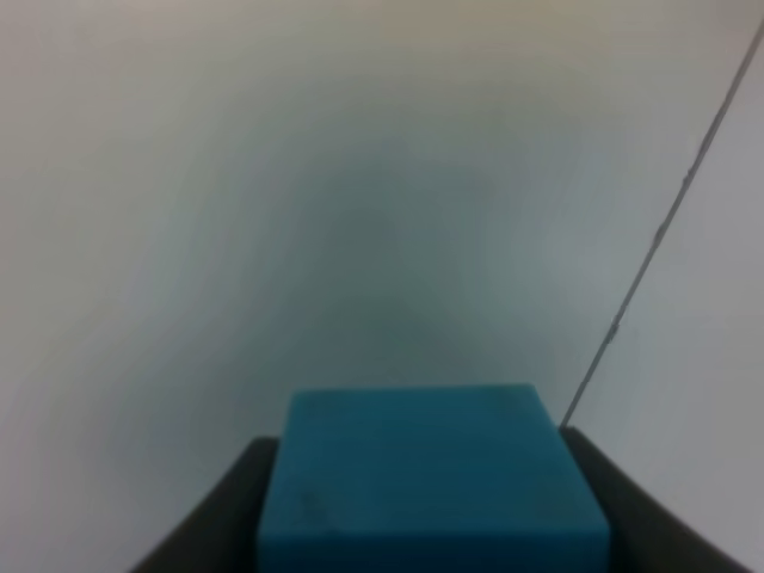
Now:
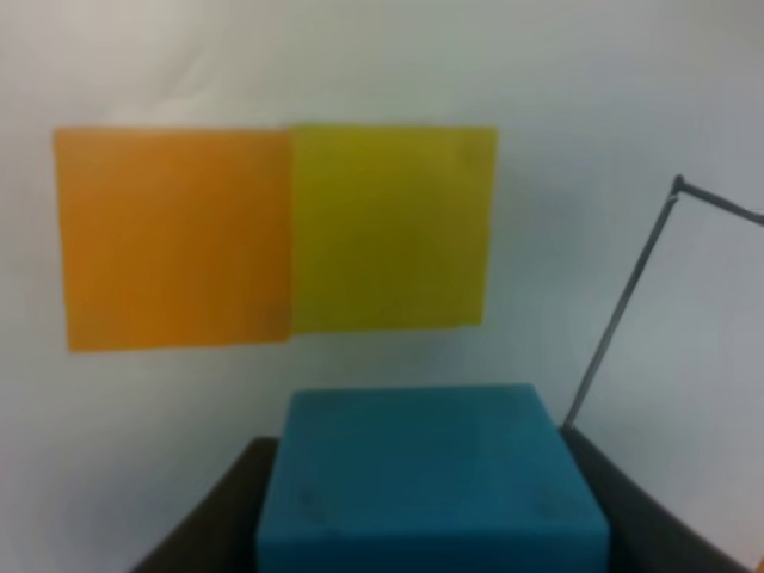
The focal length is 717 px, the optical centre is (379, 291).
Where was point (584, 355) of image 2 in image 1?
[729, 49]
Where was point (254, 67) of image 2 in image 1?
out of view
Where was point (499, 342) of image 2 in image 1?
[662, 28]
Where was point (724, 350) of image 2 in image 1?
out of view
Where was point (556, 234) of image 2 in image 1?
out of view
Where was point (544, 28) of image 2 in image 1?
out of view
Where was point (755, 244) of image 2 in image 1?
out of view
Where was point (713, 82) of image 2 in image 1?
out of view
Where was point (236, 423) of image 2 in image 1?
[439, 87]
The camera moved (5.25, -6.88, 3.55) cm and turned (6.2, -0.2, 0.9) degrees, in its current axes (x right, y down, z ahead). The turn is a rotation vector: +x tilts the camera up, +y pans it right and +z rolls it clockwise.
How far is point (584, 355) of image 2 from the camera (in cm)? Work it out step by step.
Same point in image 1: (729, 49)
Lens distortion: small
With the camera's turn undone = (729, 49) rotated by (-6.2, 0.2, -0.9) degrees = (718, 127)
Shift in y = 127 − 355 = -228 px
Pixels from centre = 127 − 291 = -164 px
Depth = (focal length × move down − pixels from centre × move ahead) / shift = (717 × (-6.88) − (-164) × 3.55) / (-228) = (-4932.96 − (-582.2)) / (-228) = -4350.76 / (-228) = 19.1 cm
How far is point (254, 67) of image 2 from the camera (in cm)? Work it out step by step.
Same point in image 1: out of view, so can't triangulate
Estimated depth ≈ 16.0 cm
